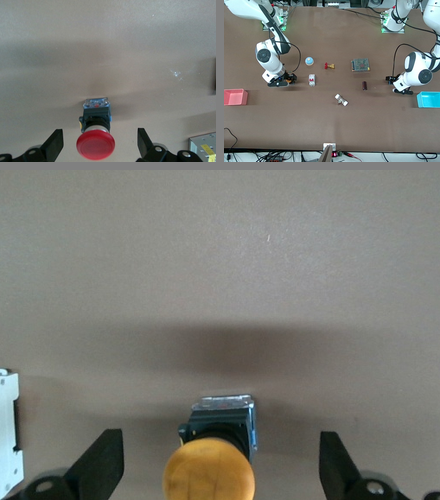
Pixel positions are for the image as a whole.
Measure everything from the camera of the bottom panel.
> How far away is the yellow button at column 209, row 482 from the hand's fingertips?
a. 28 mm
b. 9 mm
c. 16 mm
a
